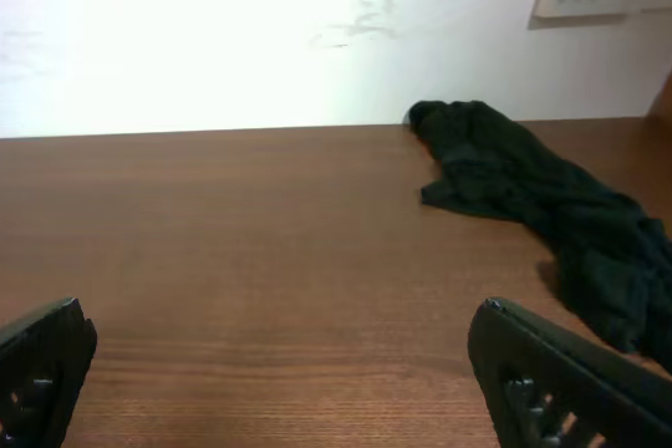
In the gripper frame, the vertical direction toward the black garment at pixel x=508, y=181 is down.
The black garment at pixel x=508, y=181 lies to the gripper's right.
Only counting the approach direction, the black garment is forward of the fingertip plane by 34.7 cm.
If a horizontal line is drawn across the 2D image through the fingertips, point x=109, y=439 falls below it.
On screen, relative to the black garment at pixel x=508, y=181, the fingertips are lower.
